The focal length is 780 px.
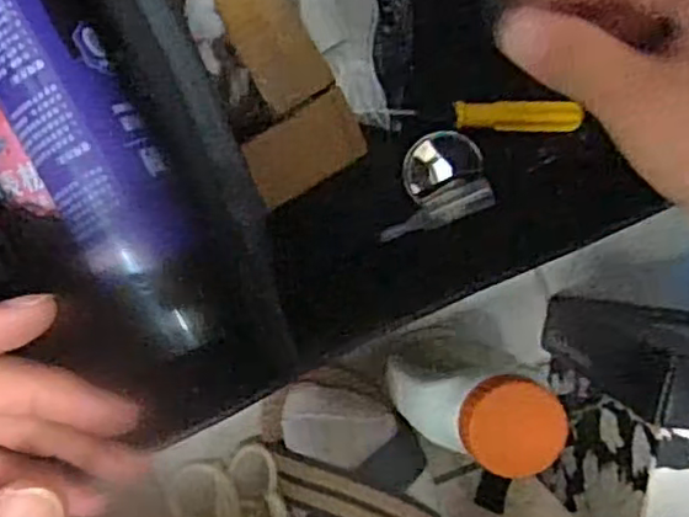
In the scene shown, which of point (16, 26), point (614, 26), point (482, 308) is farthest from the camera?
point (482, 308)

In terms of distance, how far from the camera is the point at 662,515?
0.448 metres

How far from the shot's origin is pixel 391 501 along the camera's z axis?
526 mm

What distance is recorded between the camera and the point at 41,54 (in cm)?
38.1

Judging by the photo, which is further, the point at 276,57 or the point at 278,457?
the point at 278,457

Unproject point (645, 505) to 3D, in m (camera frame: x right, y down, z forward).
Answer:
(0.158, 0.135, 0.450)

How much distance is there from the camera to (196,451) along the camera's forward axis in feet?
1.698

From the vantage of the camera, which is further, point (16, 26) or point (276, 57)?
point (276, 57)

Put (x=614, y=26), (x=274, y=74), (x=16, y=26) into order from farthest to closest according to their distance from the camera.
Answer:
(x=274, y=74) → (x=16, y=26) → (x=614, y=26)

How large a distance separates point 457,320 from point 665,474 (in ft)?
0.575

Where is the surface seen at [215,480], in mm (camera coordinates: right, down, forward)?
(-89, 151, 517)

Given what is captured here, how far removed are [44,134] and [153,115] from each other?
2.23 inches

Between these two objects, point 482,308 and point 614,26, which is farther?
point 482,308

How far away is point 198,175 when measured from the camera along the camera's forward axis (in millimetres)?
419

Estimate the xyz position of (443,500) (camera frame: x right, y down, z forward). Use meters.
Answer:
(0.065, 0.169, 0.553)

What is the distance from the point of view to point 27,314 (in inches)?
7.33

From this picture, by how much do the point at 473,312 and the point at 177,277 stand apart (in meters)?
0.239

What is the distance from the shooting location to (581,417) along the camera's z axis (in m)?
0.519

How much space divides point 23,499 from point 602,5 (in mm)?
256

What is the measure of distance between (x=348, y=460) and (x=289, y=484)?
4.3cm

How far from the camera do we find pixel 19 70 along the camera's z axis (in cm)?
38.0

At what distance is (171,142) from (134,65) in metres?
0.043

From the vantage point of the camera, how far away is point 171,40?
40.3 cm
